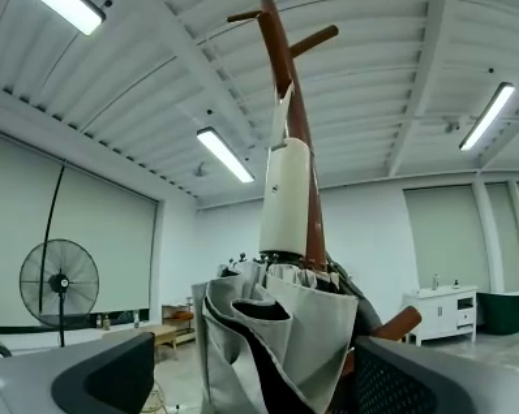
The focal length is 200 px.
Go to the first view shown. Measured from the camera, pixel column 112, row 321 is 6.8 ft away.
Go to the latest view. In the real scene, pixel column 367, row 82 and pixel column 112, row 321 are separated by 13.9 ft, point to point.
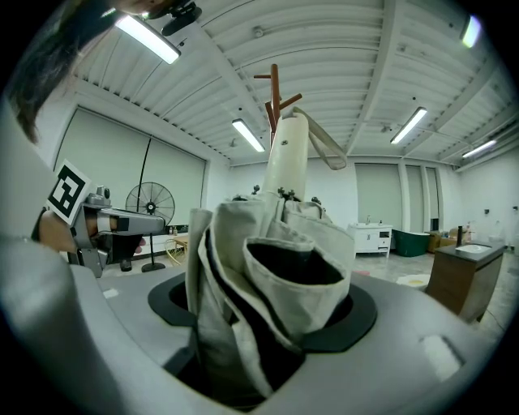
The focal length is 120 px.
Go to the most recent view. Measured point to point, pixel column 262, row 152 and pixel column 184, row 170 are 7.4 ft apart.
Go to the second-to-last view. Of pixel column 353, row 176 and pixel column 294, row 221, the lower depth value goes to pixel column 294, row 221.
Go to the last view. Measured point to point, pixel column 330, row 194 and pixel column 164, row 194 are 12.0 ft apart.
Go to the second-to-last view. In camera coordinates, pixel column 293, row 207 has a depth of 0.4 ft.
